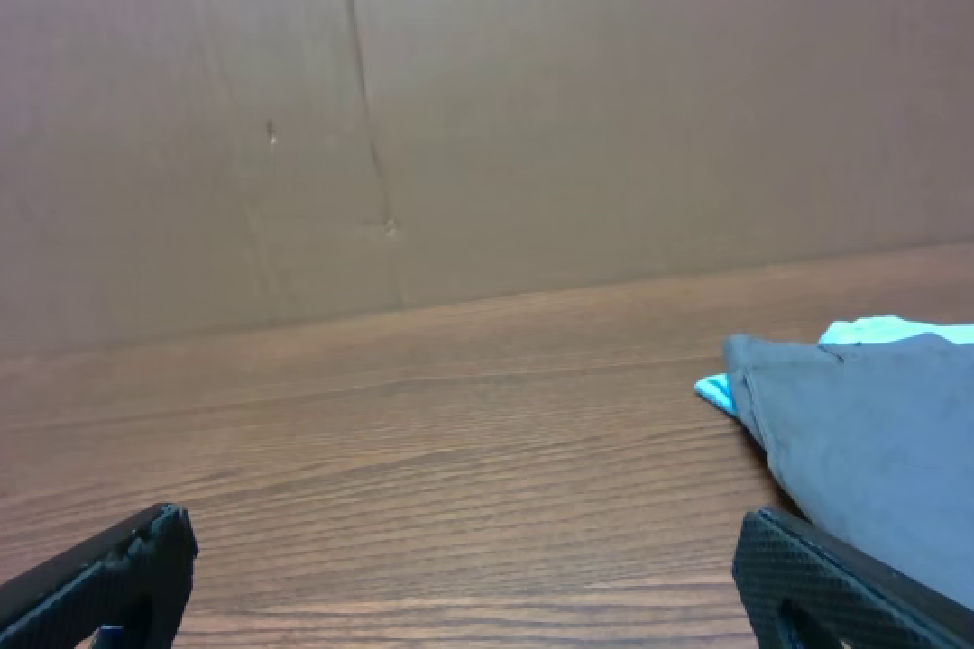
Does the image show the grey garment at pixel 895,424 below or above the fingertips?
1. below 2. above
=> 2. above
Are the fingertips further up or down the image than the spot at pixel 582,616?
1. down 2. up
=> 2. up
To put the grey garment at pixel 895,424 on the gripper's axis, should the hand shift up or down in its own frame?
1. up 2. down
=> 2. down
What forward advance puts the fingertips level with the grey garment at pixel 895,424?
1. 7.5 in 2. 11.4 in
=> 1. 7.5 in
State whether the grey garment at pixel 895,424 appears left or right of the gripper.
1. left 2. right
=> 2. right
